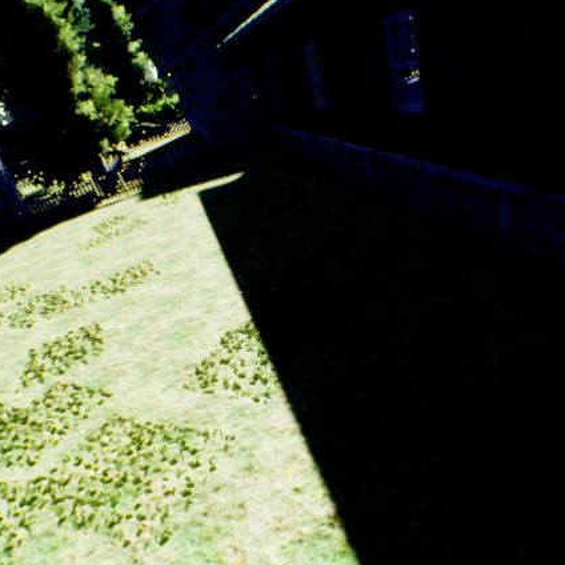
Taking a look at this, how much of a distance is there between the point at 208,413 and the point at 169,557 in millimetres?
1882

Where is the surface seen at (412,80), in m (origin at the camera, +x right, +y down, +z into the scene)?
(5.70, -8.74, 19.74)

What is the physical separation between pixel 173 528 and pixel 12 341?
7431 millimetres

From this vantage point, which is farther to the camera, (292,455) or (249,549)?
(292,455)

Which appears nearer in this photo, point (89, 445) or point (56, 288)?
point (89, 445)

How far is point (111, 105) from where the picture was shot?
22.6m

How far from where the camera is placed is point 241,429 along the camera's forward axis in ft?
16.5

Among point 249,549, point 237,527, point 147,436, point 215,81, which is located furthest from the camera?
point 215,81

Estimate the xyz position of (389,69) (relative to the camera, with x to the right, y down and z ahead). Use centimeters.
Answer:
(207, -405, 871)

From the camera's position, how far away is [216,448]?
4.88 metres

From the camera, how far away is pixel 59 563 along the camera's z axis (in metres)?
4.07

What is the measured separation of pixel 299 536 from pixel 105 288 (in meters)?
8.65

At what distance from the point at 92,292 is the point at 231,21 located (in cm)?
1647

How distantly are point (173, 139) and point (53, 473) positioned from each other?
125 feet

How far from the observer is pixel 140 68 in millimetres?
56608

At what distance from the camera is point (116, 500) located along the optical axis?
179 inches

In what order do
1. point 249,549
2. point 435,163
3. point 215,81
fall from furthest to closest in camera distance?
point 215,81
point 435,163
point 249,549

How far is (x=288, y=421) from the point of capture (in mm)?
4937

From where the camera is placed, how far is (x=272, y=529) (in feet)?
12.4

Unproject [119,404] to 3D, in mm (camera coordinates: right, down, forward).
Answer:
(-2443, 1846, 6210)

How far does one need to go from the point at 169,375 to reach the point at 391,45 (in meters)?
7.16

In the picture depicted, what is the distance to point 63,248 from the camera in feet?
51.8

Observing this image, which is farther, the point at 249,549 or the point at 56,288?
the point at 56,288
